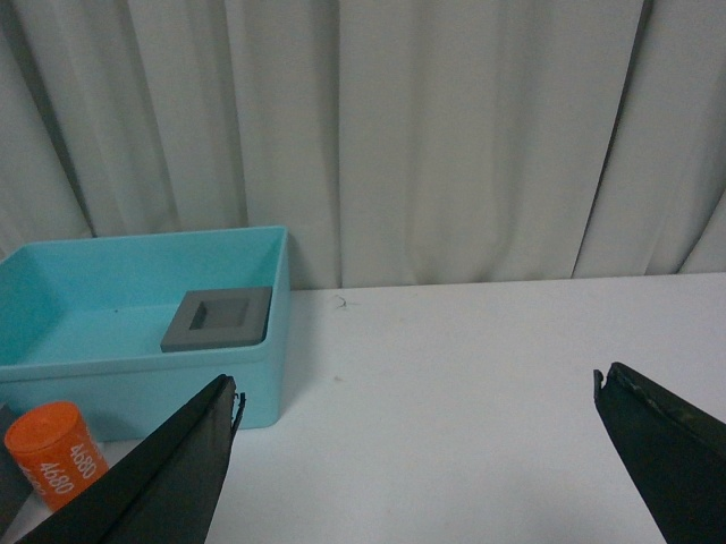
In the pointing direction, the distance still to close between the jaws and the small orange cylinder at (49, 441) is 5.4 inches.
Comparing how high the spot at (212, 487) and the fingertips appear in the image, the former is lower.
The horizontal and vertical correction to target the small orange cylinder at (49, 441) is 9.0 inches left and 7.4 inches down.
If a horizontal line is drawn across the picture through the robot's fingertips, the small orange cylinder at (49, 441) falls below it.
